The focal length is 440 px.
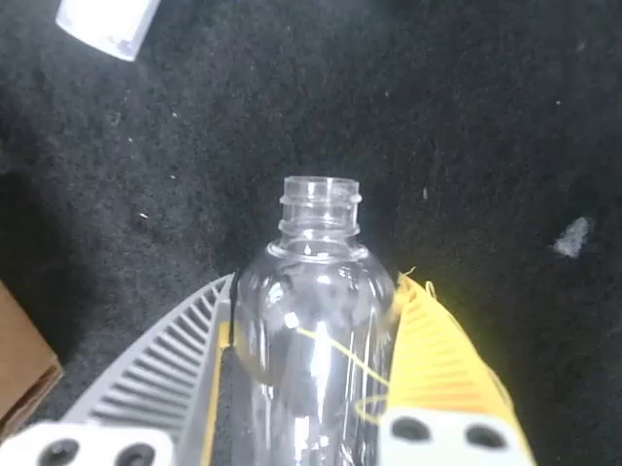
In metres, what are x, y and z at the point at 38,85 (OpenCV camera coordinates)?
(-0.073, -0.040, 0.124)

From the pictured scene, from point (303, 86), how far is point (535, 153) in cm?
6.8

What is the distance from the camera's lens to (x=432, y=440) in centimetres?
7.3

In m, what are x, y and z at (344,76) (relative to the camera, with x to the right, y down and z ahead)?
(0.012, -0.042, 0.122)

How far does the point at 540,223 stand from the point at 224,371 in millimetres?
102

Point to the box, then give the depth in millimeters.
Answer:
(21, 364), 126 millimeters

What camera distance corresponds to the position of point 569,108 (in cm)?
12.2

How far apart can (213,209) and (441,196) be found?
6.7cm

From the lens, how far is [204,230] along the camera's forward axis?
0.131 meters

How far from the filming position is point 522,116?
0.123 meters

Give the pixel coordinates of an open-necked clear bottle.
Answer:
(313, 321)

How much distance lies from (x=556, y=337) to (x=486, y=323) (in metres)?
0.022

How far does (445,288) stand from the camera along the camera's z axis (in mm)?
133

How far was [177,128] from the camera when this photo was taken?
0.126m

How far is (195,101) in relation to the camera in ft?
0.407

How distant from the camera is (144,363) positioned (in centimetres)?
9.6
